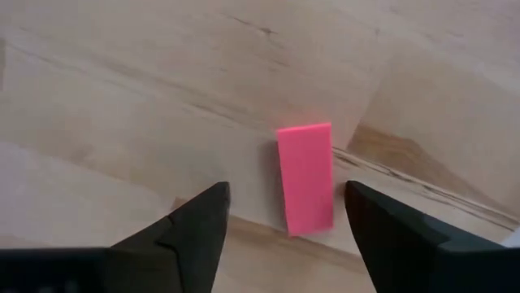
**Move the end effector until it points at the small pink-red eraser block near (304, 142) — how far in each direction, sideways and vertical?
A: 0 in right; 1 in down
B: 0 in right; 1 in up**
B

